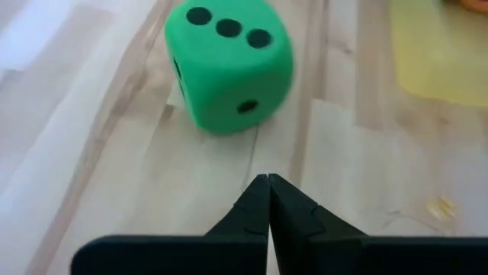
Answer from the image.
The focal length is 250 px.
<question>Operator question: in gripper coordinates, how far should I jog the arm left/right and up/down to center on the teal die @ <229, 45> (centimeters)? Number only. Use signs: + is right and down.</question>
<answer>[-2.1, -5.8]</answer>
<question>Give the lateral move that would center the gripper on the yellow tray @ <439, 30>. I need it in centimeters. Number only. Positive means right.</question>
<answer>+22.7</answer>
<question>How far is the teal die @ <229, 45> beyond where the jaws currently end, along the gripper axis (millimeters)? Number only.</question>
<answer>70</answer>
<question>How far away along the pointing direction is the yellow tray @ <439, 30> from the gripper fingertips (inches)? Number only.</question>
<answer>9.2</answer>
